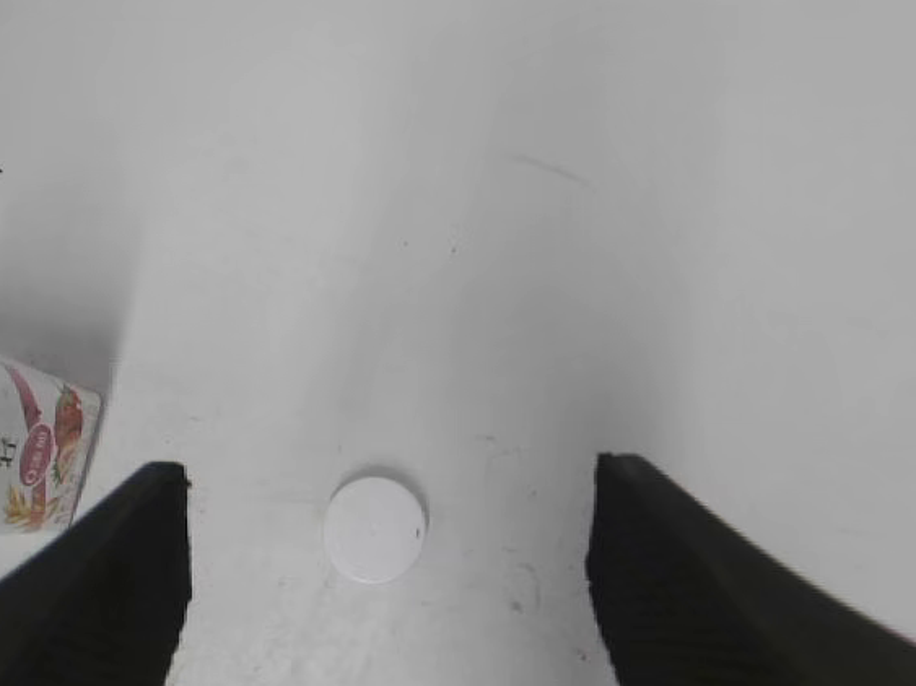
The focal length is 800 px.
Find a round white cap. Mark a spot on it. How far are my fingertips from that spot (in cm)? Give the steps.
Where the fingertips would meet: at (391, 518), depth ≈ 12.1 cm
Round white cap: at (375, 525), depth ≈ 30.6 cm
Ahead = object depth − fingertip depth = 30.6 − 12.1 = 18.5 cm
Right of the fingertips ≈ -0.8 cm
Down from the fingertips ≈ 4.2 cm
Total distance = √(ahead² + right² + down²) = √(18.5² + (-0.8)² + 4.2²) = 19.0 cm
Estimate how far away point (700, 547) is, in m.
0.091
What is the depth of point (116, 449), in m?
0.312
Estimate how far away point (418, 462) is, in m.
0.311
